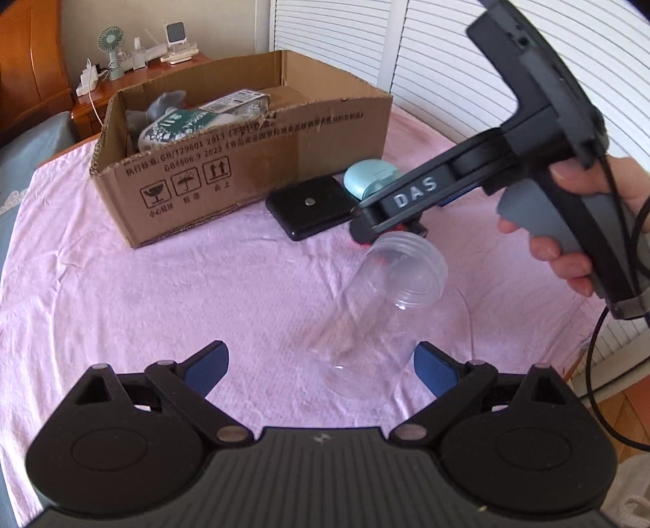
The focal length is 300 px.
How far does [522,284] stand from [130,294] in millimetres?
311

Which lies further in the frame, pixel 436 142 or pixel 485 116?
pixel 485 116

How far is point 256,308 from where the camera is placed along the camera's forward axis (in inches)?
7.52

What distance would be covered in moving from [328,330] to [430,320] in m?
0.069

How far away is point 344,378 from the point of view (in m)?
0.167

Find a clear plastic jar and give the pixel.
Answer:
[378,308]

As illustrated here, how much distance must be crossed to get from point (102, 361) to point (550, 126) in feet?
0.906

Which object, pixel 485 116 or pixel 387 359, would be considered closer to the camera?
pixel 387 359

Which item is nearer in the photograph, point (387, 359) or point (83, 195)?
point (387, 359)

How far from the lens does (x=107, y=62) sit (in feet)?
2.171

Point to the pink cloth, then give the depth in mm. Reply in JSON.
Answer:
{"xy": [163, 284], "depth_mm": 195}

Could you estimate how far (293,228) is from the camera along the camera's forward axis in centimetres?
22.3

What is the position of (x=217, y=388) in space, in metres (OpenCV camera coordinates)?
(-0.060, 0.067, 0.158)

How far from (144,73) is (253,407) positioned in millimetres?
1050

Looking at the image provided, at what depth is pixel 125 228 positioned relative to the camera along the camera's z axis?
189mm

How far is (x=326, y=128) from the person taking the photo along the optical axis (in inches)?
8.87

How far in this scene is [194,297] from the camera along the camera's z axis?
0.630 ft

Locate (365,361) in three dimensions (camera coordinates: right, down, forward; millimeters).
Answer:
(26, 53, 174)

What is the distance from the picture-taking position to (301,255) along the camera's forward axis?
0.718 ft
